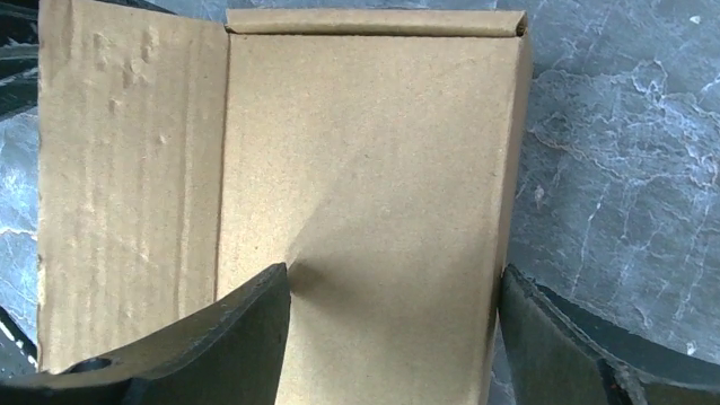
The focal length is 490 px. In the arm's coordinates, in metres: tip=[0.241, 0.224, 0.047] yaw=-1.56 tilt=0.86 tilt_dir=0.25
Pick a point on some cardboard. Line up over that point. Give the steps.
Cardboard: at (297, 137)
Where the gripper would land: (394, 272)
Error right in the picture ≈ -0.027 m
Error up in the picture ≈ 0.040 m
Picture right, in the arm's axes = (cos(yaw), sin(yaw)) = (cos(-1.56), sin(-1.56)) = (0.011, -1.000)
Picture up, in the arm's axes = (-sin(yaw), cos(yaw)) = (1.000, 0.011)
Move = error right × picture right + error up × picture up = -0.027 × (0.011, -1.000) + 0.040 × (1.000, 0.011) = (0.040, 0.027) m
Goal = tip + move = (0.241, 0.224) + (0.040, 0.027) = (0.281, 0.251) m
Length of the move = √(0.040² + 0.027²) = 0.048 m
Already lined up (within 0.02 m)? 0.048 ≥ 0.02, so no
